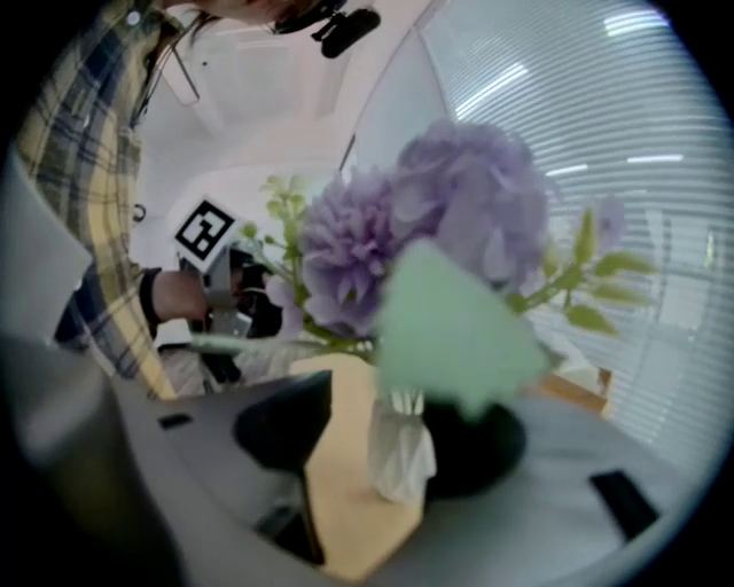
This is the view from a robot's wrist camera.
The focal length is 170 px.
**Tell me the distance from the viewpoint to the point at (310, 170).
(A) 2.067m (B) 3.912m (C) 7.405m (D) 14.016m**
(A)

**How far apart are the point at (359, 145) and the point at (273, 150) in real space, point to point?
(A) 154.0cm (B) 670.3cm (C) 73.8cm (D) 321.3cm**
(A)

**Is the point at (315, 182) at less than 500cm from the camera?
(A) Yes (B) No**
(A)

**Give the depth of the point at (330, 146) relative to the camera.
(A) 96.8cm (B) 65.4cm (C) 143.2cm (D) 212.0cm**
(D)

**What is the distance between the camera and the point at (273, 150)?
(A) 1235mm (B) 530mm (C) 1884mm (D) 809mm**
(C)

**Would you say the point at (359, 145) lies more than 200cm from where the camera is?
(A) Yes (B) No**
(B)

